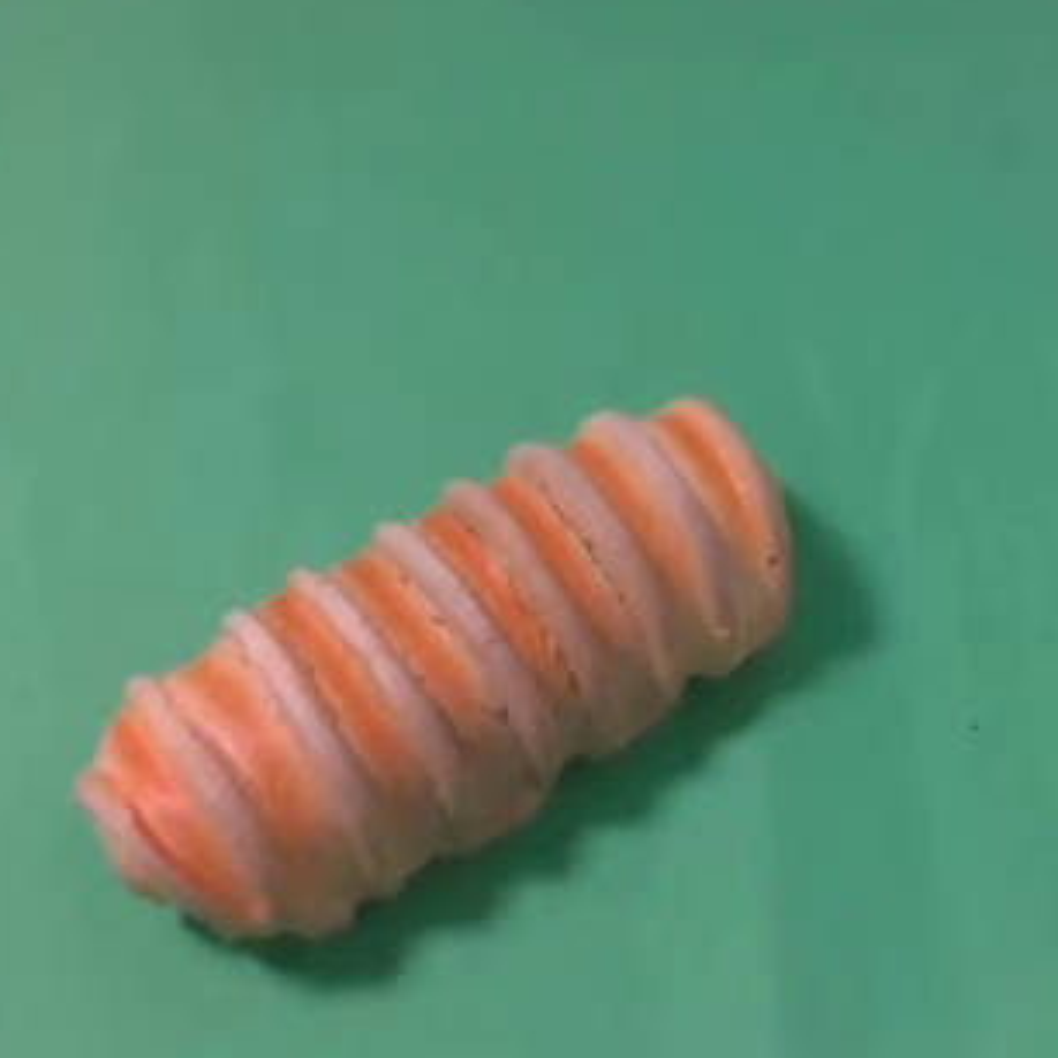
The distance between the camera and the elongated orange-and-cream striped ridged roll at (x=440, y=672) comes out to 376 mm.
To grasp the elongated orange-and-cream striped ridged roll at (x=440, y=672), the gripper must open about 59 mm.
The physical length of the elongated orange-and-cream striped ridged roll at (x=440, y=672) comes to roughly 141 mm.
